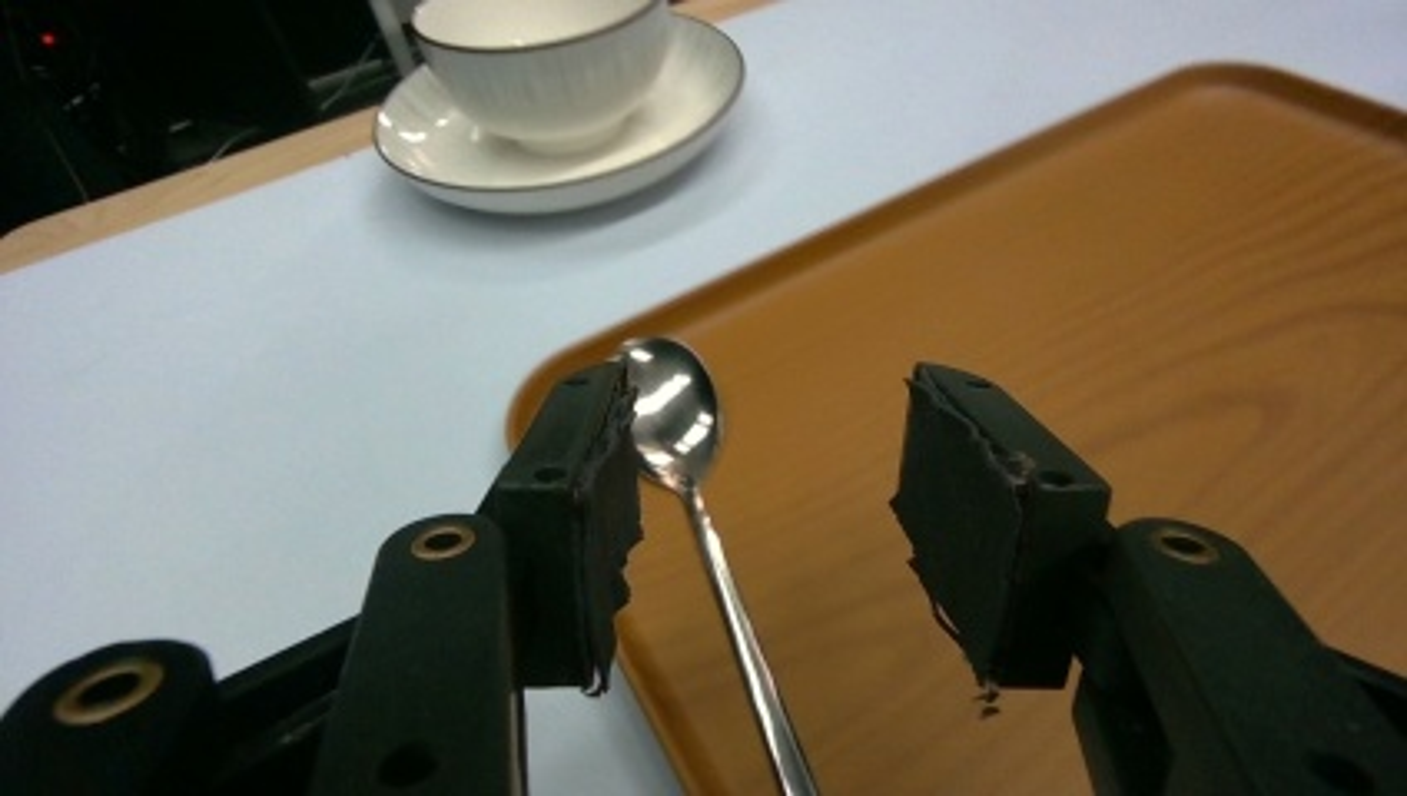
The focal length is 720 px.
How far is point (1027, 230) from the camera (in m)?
0.288
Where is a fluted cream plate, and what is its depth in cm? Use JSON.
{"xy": [456, 160], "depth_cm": 35.0}
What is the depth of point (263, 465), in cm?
25.5
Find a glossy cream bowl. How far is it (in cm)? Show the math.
Pixel: (545, 64)
Opposite edges: (436, 77), (655, 77)
Span in pixels = 655 - 436 = 219 px
Physical span: about 9.5 cm
Depth = focal length * physical span / span in pixels = 720 * 9.5 / 219 = 31.2 cm
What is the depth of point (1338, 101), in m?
0.312
